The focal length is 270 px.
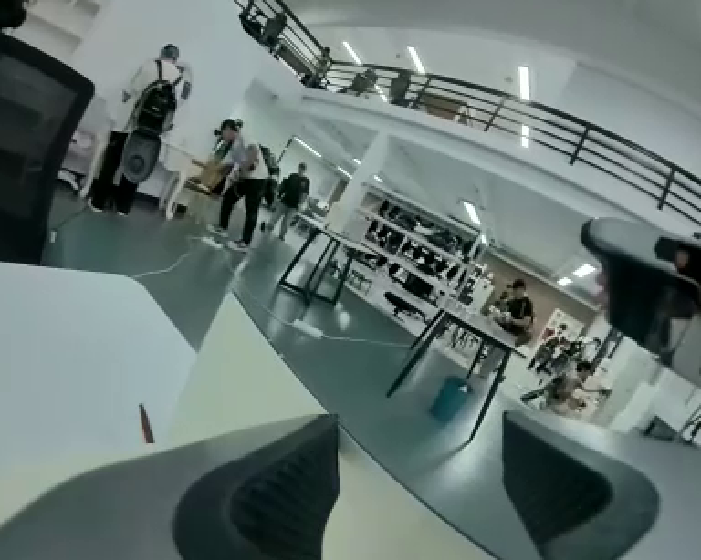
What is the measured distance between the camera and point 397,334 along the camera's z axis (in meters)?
3.362

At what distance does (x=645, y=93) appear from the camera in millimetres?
2075

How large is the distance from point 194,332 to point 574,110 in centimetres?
517.2

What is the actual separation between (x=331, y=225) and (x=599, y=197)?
123.01 inches

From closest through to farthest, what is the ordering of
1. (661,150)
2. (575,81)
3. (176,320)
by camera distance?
(176,320), (661,150), (575,81)

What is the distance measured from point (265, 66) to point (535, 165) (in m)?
5.091

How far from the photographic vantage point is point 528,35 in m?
2.961

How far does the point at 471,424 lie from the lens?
2002mm

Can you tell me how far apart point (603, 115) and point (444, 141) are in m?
2.506

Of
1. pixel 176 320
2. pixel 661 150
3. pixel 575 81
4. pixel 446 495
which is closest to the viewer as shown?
pixel 446 495

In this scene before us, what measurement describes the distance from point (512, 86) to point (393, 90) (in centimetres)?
318.8

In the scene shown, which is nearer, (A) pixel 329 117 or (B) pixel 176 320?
(B) pixel 176 320

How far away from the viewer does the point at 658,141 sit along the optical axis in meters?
2.046

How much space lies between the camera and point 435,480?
127.5 cm

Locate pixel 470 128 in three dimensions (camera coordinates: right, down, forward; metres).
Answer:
(1.533, -2.097, 3.191)

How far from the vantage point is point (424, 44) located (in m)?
5.467

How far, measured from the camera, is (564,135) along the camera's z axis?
2.795 meters

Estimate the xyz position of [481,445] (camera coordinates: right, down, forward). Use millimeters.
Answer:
(925, 1288, 1735)

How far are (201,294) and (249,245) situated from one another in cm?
182.0

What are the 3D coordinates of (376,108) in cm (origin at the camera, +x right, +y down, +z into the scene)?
(31.8, -281.3, 408.1)

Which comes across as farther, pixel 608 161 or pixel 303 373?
pixel 608 161

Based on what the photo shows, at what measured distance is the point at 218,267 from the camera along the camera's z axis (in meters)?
2.599

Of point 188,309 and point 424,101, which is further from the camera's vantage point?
point 424,101
